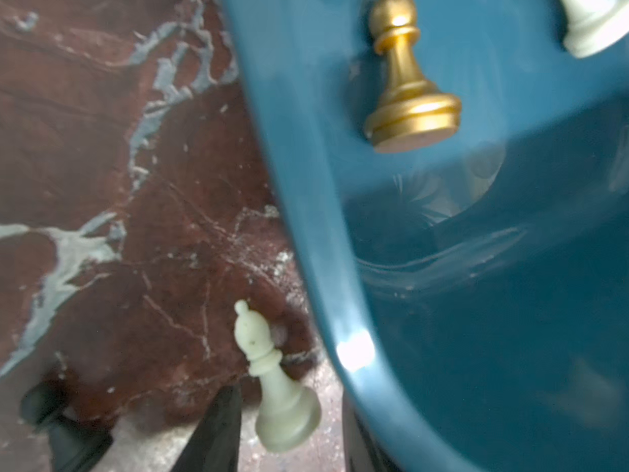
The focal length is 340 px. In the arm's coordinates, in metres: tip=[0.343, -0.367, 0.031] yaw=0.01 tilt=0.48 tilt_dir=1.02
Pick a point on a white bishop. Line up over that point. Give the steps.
White bishop: at (278, 378)
Going straight down, the gripper lands at: (291, 397)
Gap right in the image ≈ -0.003 m
Gap up in the image ≈ 0.004 m
Image right, in the arm's axes = (cos(yaw), sin(yaw)) = (cos(0.01), sin(0.01)) = (1.000, 0.010)
Image up, in the arm's axes = (-sin(yaw), cos(yaw)) = (-0.010, 1.000)
Move = gap right × image right + gap up × image up = -0.003 × (1.000, 0.010) + 0.004 × (-0.010, 1.000) = (-0.003, 0.004) m
Target = tip + move = (0.343, -0.367) + (-0.003, 0.004) = (0.340, -0.363) m
Length of the move = √((-0.003)² + 0.004²) = 0.005 m
Lined up before the move (within 0.02 m)? 0.005 < 0.02, so yes
